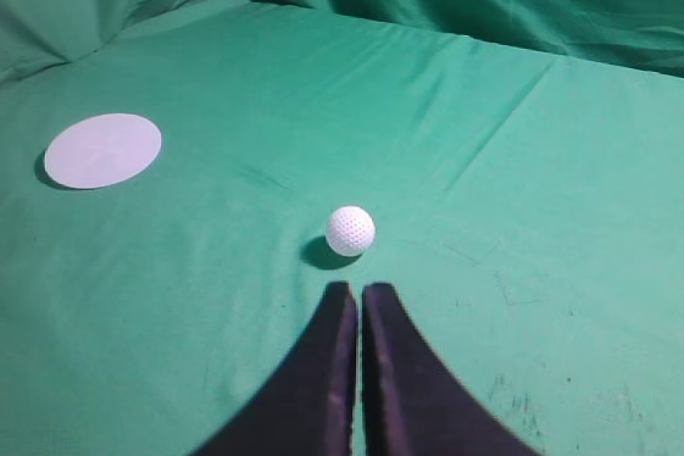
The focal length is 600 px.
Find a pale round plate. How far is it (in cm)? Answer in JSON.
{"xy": [103, 150], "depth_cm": 65.6}
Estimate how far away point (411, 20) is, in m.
0.866
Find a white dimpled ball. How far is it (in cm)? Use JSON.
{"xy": [351, 227], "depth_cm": 47.1}
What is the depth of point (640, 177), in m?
0.537
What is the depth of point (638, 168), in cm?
54.7
